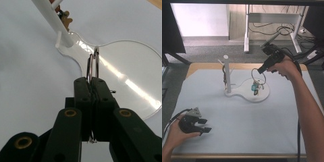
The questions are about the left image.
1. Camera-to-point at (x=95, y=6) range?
34.9 centimeters
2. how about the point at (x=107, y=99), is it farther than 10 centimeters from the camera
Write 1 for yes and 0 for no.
0
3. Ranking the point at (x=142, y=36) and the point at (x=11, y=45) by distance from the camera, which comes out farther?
The point at (x=11, y=45)
